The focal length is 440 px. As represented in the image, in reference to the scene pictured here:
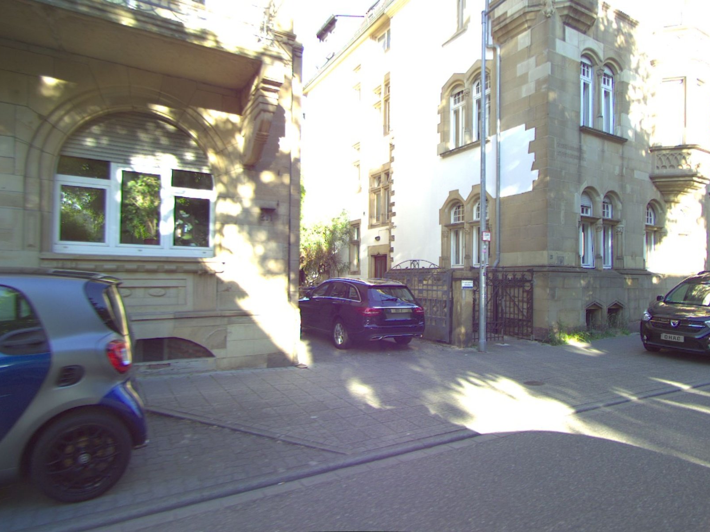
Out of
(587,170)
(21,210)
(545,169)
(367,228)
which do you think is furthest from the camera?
(367,228)

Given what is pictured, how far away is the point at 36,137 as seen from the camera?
5681 millimetres

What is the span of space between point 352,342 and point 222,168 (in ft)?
15.1

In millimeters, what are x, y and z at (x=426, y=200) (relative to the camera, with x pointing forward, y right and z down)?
(14780, 2426, -2140)

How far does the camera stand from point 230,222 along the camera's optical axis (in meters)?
6.84

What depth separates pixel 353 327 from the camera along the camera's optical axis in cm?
872

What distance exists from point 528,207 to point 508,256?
135cm

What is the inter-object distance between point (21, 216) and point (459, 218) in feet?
36.7

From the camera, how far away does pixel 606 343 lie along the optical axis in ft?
33.2

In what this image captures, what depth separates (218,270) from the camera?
673 cm

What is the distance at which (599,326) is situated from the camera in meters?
11.7

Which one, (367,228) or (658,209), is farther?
(367,228)

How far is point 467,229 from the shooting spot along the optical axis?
13.3 metres

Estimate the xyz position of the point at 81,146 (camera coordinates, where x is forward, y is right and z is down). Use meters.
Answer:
(6.09, -3.76, -1.58)

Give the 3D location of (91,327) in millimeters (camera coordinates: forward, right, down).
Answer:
(3107, -1859, 417)

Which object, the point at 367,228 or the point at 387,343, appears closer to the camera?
the point at 387,343

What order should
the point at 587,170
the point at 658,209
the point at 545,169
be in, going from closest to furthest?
the point at 545,169 → the point at 587,170 → the point at 658,209

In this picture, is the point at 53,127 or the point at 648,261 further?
the point at 648,261

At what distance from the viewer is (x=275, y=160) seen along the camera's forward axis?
720 centimetres

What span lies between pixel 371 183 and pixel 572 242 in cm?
967

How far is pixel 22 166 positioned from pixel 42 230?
31.4 inches

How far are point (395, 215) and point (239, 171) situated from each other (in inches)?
396

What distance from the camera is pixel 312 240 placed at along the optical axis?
18521 millimetres
